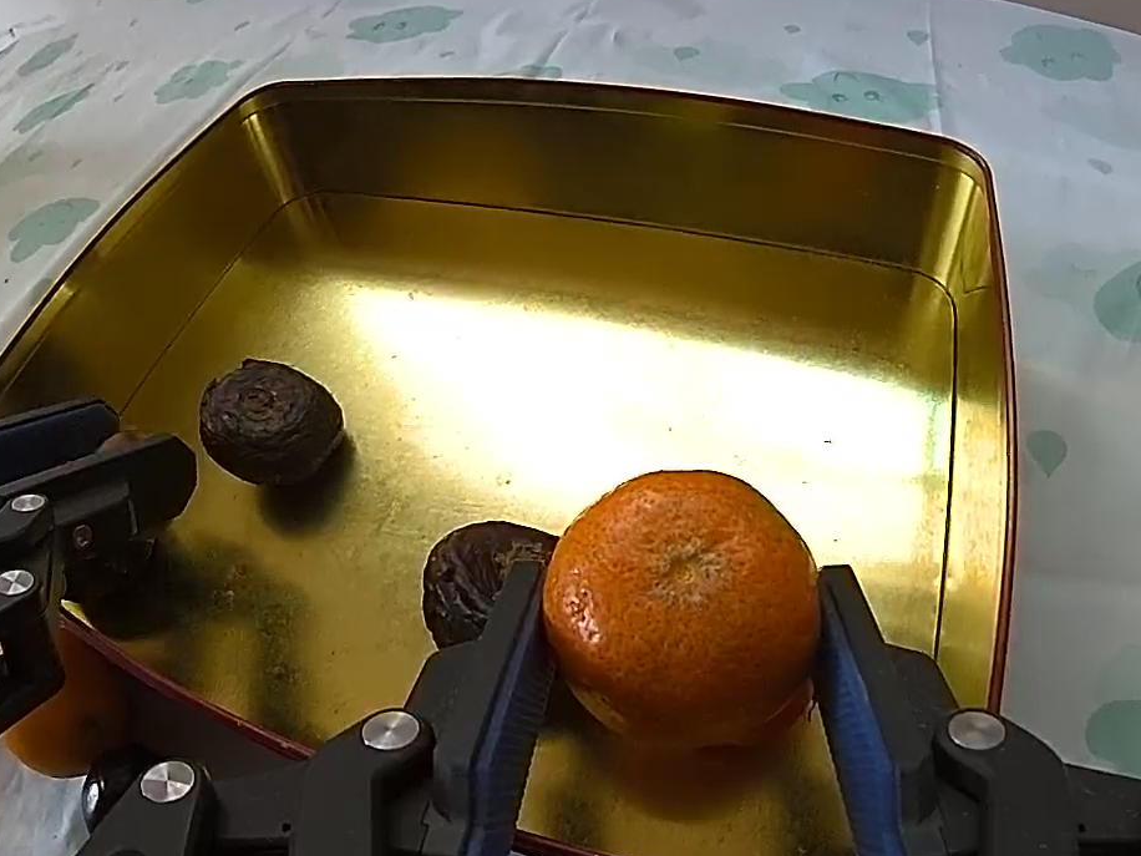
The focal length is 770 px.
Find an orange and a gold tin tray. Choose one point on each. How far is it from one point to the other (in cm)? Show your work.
Orange: pixel (679, 587), depth: about 9.8 cm
Gold tin tray: pixel (541, 294), depth: about 21.9 cm
Difference in the image plane: about 6.7 cm
Depth difference = 21.9 - 9.8 = 12.1 cm
Total distance = sqrt(difference in the image plane^2 + depth difference^2) = sqrt(6.7^2 + 12.1^2) = 13.8 cm
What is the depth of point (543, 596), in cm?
10.7
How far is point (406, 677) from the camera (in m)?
0.148
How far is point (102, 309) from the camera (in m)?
0.177
